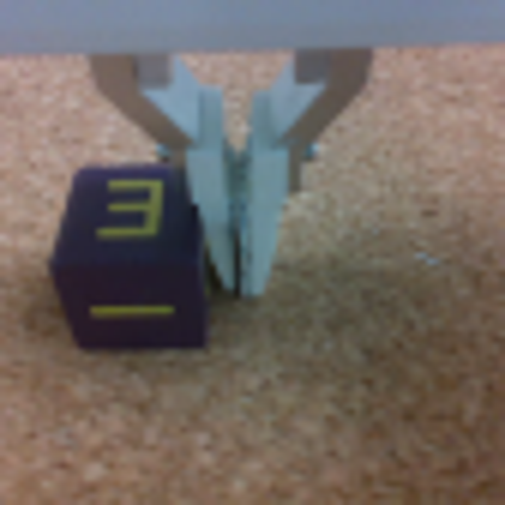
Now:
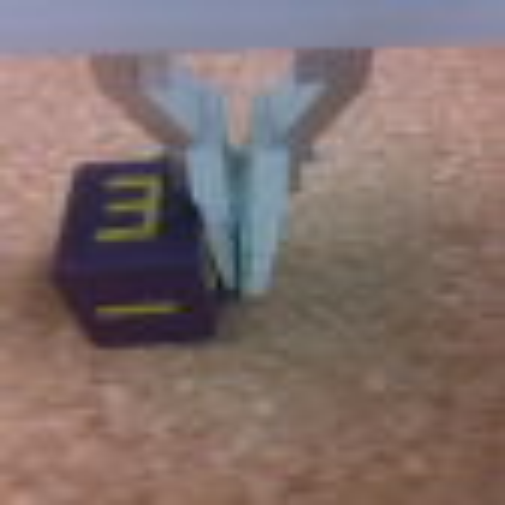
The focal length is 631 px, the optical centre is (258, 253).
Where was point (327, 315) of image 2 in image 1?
[54, 324]
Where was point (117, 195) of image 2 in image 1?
moved
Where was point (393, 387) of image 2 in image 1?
[100, 393]
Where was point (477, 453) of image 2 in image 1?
[166, 456]
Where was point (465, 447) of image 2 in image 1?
[155, 450]
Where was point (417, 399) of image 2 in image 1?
[121, 404]
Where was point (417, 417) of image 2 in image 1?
[115, 422]
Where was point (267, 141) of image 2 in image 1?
moved
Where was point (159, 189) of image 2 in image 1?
moved
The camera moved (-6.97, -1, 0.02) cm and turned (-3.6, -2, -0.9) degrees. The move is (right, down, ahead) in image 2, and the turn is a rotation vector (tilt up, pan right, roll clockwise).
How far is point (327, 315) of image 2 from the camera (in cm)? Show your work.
In image 1: (54, 324)
Lens distortion: small
Without the rotation = (54, 324) rotated by (3.6, 2, 0.9) degrees = (78, 281)
Disparity in x = 78 - 327 = -249 px
Pixels from centre = 78 - 258 = -180 px
Depth = (focal length × move right - pixels from centre × move ahead) / disparity = (631 × (-6.97) - (-180) × 0.02) / (-249) = (-4398.07 - (-3.6)) / (-249) = -4394.47 / (-249) = 17.6 cm
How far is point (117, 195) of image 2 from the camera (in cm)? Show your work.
In image 1: it moved, so can't triangulate
Depth ≈ 16.8 cm
